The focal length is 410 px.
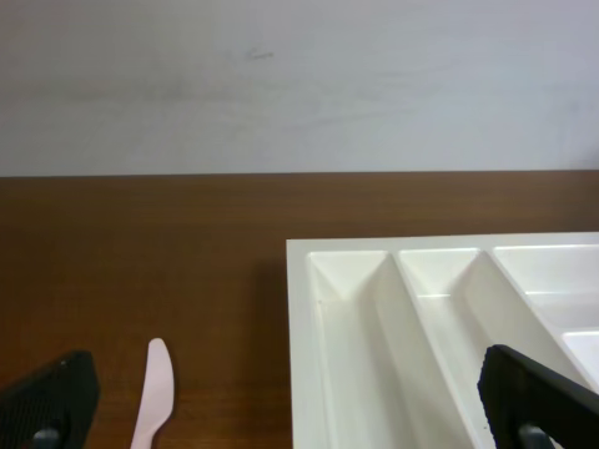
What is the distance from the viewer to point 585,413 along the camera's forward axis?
0.210 feet

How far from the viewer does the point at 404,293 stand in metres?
0.32

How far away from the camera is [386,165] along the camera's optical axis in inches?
24.29

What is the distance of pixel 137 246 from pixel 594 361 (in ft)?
1.40

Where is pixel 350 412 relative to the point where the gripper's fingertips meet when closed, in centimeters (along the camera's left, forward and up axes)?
(-3.7, 18.4, -9.6)

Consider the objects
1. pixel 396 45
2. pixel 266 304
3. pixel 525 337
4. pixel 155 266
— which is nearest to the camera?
pixel 525 337

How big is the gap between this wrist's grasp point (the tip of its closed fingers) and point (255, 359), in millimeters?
232

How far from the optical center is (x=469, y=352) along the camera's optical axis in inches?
12.64

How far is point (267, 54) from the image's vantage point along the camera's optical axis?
0.54m

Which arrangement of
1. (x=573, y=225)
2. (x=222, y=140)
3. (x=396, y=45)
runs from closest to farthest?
(x=573, y=225) → (x=396, y=45) → (x=222, y=140)

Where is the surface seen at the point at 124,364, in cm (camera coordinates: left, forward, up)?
(13.5, 30.8, -10.8)

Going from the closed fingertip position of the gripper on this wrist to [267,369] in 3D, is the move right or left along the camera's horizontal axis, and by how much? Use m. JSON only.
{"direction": "left", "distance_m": 0.022}

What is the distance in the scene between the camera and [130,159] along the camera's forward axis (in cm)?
60.2

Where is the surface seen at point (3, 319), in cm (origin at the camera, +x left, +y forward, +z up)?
(26.2, 35.0, -8.4)

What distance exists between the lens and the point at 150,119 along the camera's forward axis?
0.57 meters

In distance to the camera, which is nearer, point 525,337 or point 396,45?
point 525,337

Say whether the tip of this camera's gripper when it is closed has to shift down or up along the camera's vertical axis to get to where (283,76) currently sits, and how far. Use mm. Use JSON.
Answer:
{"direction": "up", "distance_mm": 235}

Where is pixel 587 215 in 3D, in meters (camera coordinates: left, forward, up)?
(-0.358, 0.507, 0.012)

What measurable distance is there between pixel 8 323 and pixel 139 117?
0.33 meters

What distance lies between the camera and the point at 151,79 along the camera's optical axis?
548 mm

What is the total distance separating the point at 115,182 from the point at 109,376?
1.208 ft

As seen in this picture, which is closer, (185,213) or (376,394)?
(376,394)

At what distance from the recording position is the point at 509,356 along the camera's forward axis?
86mm

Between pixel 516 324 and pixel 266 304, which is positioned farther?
pixel 266 304

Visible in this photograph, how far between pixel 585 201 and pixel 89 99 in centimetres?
68.8

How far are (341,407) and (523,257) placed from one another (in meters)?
0.21

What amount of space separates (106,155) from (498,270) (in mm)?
543
